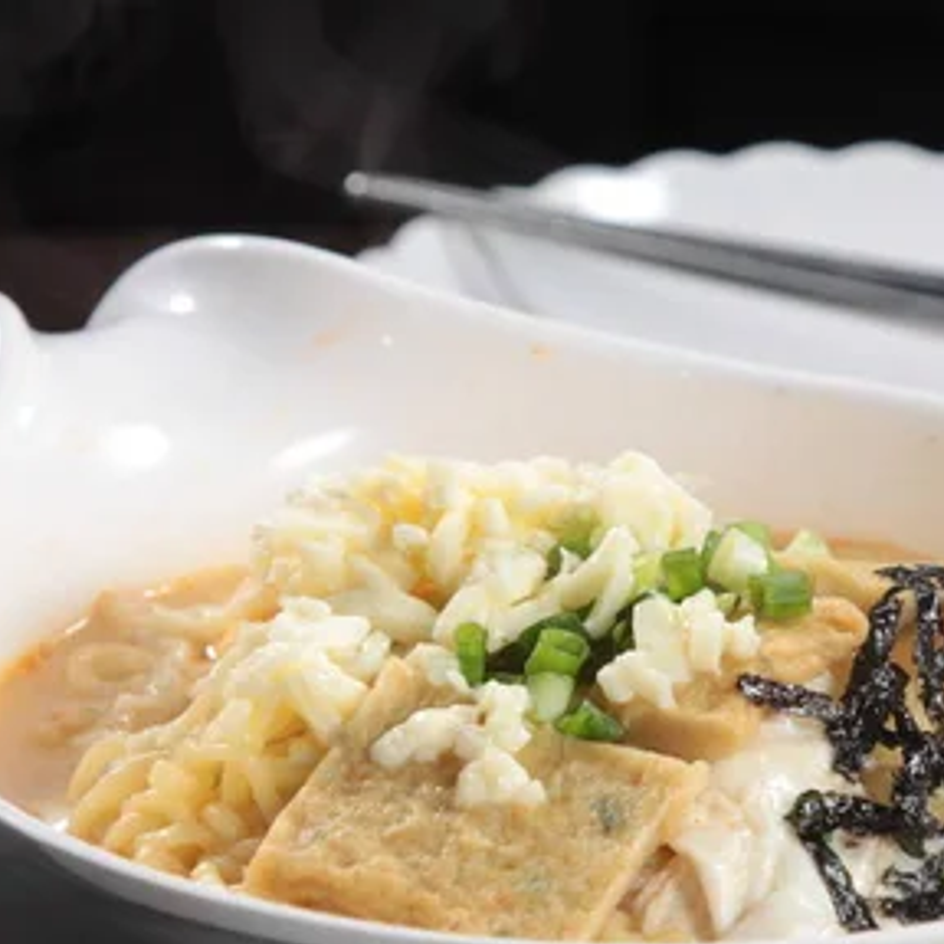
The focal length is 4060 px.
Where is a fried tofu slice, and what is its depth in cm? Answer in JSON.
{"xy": [470, 847], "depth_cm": 48.5}
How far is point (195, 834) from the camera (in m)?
0.510
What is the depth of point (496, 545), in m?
0.530
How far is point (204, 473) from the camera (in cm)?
61.2
